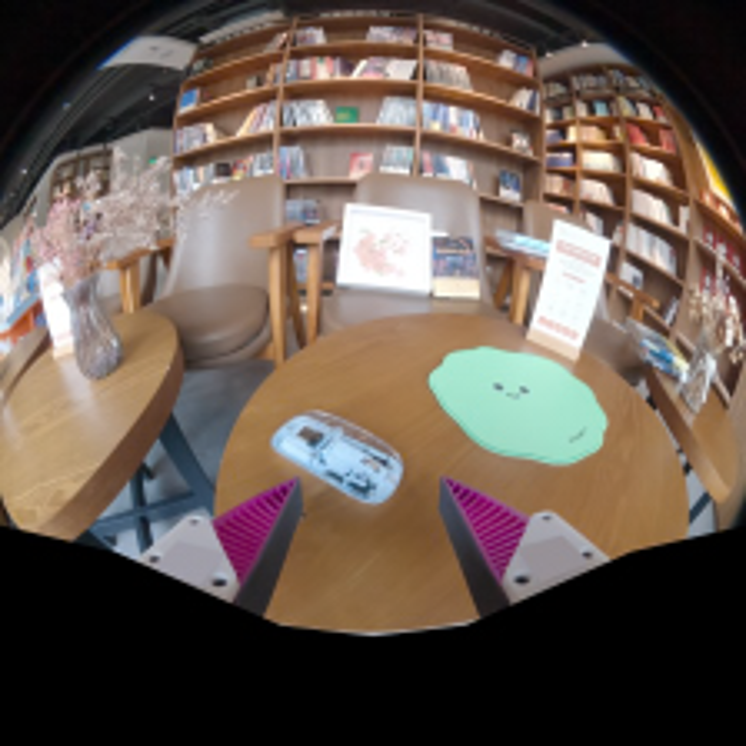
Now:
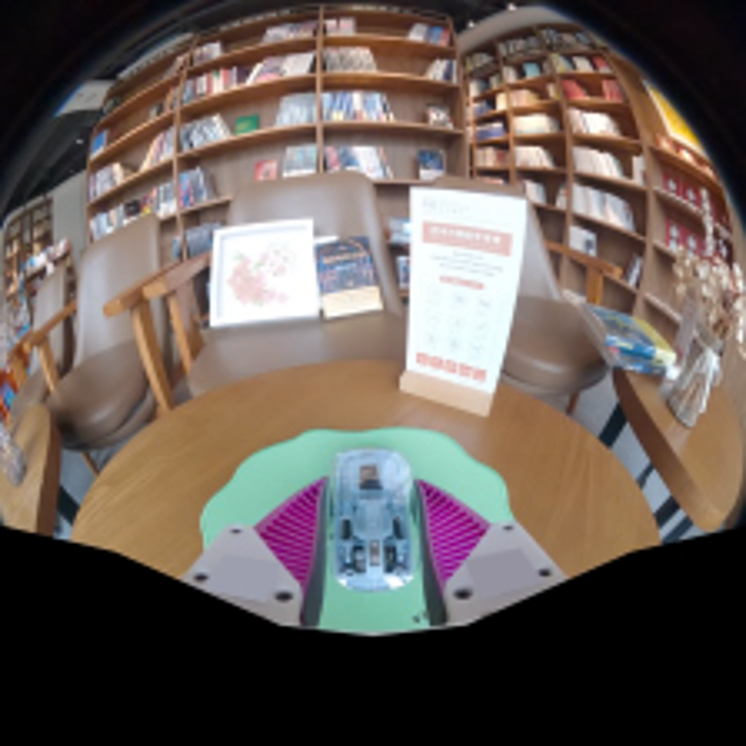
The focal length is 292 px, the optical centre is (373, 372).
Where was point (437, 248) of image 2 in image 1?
[563, 256]
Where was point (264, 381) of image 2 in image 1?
[433, 317]
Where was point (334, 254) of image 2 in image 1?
[446, 247]
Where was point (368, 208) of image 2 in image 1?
[473, 215]
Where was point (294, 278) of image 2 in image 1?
[412, 259]
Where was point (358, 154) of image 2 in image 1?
[450, 164]
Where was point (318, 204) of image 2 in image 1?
[432, 203]
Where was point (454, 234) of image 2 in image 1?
[573, 250]
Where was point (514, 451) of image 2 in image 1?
[593, 380]
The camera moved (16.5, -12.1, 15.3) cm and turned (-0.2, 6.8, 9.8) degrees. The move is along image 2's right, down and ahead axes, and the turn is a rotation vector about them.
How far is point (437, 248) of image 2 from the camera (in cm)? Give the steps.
Same point in image 1: (563, 256)
Lens distortion: too large to triangulate
Estimated depth ≈ 24.1 cm
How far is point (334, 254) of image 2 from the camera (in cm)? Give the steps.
Same point in image 1: (446, 247)
Lens distortion: too large to triangulate
Estimated depth ≈ 73.6 cm
